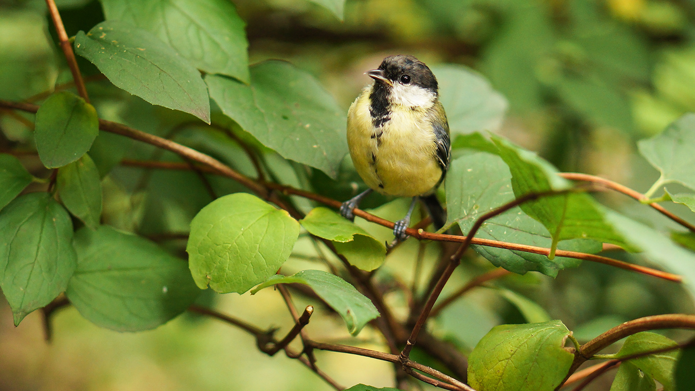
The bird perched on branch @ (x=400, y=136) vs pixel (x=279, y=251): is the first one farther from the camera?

Yep

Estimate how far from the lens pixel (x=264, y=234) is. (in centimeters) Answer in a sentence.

The z-distance from the camera to pixel (x=264, y=234) is 27.6 centimeters.

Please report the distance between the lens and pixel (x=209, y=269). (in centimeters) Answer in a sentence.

Measured from the camera, pixel (x=209, y=269) is 27.6 centimeters away.

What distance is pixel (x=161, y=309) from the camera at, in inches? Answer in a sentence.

Relative to the camera, pixel (x=161, y=309) sits at a depth of 11.7 inches.

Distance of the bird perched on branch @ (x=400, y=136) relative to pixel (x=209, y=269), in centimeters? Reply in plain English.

Straight-line distance, pixel (x=209, y=269) to the bird perched on branch @ (x=400, y=136): 13.1 centimeters.

